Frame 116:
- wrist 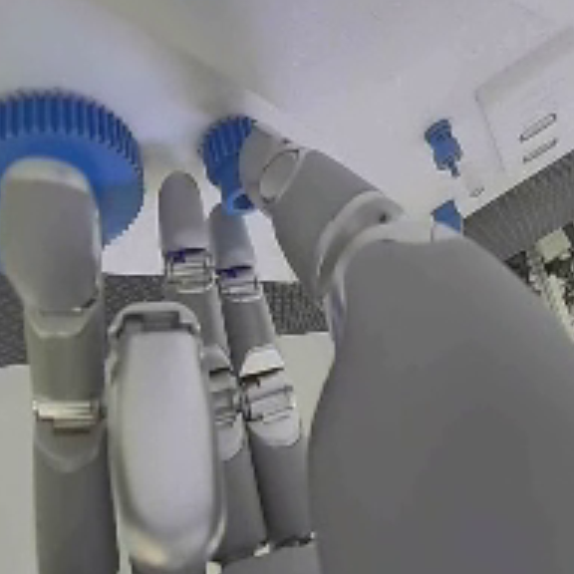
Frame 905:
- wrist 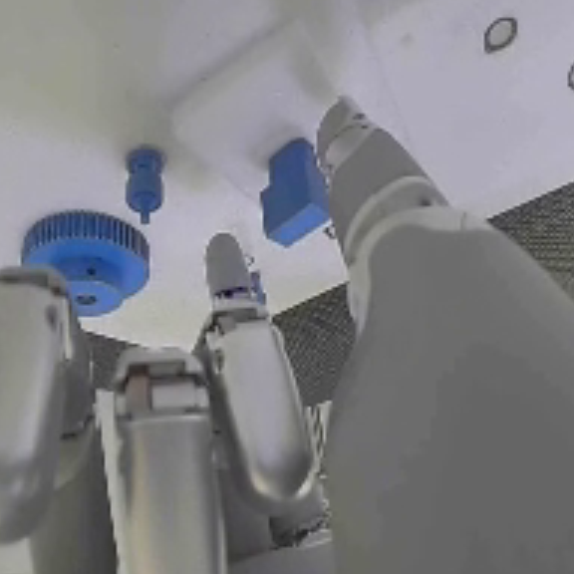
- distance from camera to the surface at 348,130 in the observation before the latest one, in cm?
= 15.9
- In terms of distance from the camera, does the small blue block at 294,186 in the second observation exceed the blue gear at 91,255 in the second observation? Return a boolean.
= False
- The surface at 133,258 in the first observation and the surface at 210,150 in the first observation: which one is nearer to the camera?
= surface at 210,150 in the first observation
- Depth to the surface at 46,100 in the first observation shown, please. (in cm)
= 9.3
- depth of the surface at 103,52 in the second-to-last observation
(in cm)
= 9.1
